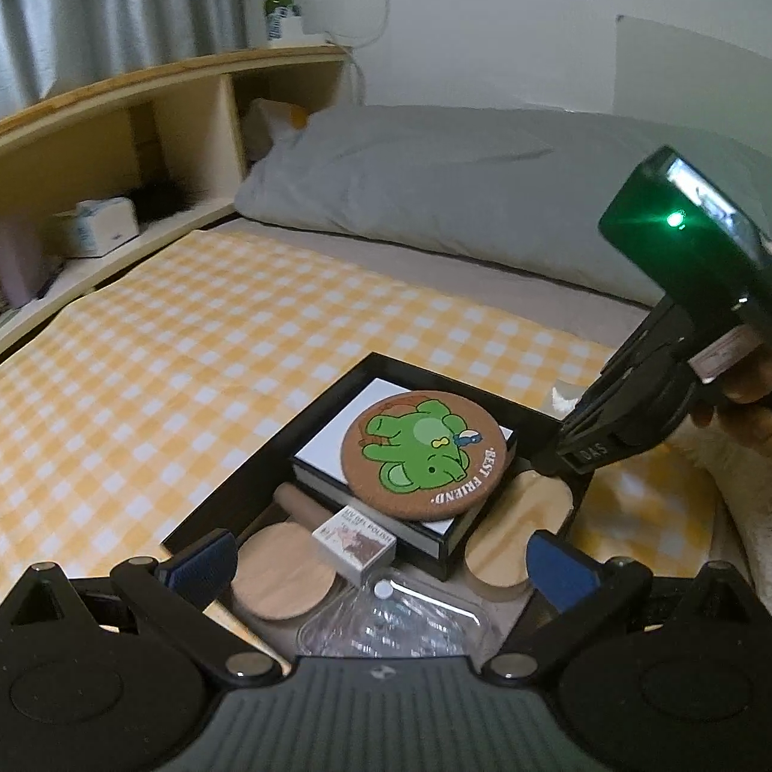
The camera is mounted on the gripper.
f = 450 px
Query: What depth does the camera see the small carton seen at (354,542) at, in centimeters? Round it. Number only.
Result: 24
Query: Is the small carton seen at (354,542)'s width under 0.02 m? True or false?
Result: false
